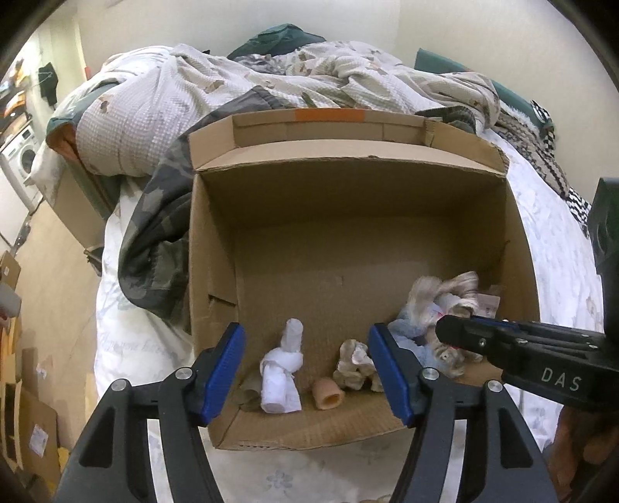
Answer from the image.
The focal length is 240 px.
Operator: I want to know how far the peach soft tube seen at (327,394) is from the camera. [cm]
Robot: That's 16.3 centimeters.
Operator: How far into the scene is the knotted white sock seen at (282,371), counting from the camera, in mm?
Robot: Estimated at 180 millimeters.
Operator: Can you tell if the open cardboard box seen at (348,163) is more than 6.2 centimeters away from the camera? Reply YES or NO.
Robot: YES
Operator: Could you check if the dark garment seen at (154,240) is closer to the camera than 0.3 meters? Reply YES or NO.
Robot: YES
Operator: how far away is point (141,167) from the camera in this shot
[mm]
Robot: Maybe 300 millimeters.
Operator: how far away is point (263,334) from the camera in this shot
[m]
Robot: Roughly 0.216 meters.
